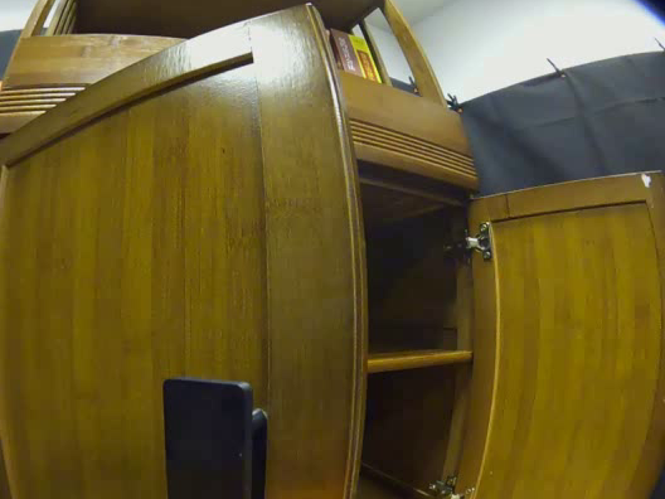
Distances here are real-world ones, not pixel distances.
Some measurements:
point-to-point distance point (228, 258)–point (23, 53) - 338 millimetres.
distance from camera to point (228, 258) - 165 millimetres.
estimated depth of point (243, 411) - 94 millimetres.
which nearer point (355, 81) or point (23, 53) - Point (23, 53).
